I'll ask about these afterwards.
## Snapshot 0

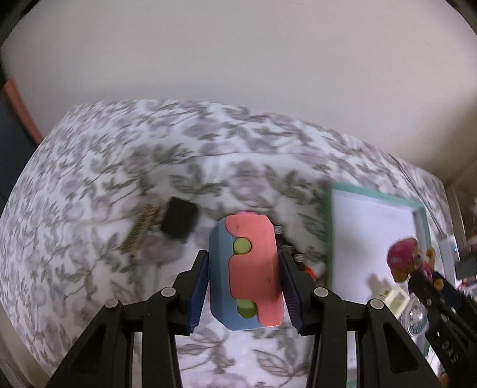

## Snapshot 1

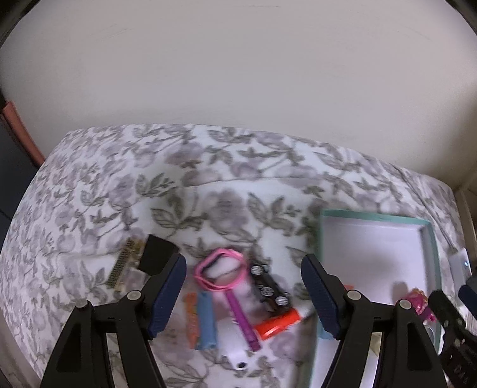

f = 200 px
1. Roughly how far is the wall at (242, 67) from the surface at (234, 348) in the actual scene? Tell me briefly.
Best guess: 16.5 inches.
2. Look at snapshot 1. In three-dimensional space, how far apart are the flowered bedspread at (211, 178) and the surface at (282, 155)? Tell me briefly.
About 5.0 inches.
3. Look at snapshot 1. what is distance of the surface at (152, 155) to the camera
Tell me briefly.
Around 14.0 inches.
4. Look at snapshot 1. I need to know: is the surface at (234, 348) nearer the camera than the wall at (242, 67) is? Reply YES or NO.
YES
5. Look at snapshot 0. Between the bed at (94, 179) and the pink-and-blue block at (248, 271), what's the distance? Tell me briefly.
roughly 13.9 inches
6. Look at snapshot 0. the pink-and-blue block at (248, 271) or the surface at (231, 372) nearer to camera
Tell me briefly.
The pink-and-blue block at (248, 271), it seems.
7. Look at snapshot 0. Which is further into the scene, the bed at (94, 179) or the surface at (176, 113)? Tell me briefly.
I'd go with the surface at (176, 113).
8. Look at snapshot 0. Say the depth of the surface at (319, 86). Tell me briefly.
Approximately 12.7 inches.
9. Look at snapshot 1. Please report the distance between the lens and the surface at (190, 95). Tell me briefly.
Roughly 14.3 inches from the viewpoint.
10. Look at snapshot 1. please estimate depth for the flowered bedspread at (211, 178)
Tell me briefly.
12.2 inches.
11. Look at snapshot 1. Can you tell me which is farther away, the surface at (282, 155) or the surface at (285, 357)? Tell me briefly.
The surface at (282, 155), it's more distant.
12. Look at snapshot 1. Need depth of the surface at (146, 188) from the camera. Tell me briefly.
Estimated at 12.1 inches.
